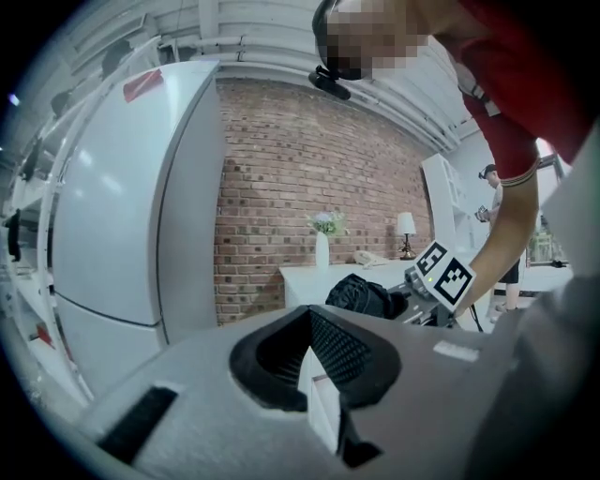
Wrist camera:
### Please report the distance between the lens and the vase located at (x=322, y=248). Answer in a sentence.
From the lens, the vase located at (x=322, y=248) is about 74.7 centimetres away.

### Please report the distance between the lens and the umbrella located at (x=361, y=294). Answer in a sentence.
From the lens, the umbrella located at (x=361, y=294) is about 20.2 centimetres away.

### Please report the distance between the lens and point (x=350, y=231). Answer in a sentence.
From the lens, point (x=350, y=231) is about 100.9 centimetres away.

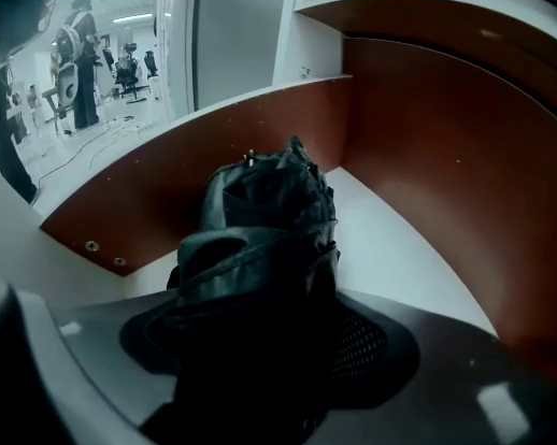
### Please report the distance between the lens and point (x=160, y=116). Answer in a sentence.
From the lens, point (x=160, y=116) is about 117.5 centimetres away.

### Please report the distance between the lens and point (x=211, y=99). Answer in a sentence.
From the lens, point (x=211, y=99) is about 33.8 centimetres away.

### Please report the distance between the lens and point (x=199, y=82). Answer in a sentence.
From the lens, point (x=199, y=82) is about 29.2 centimetres away.

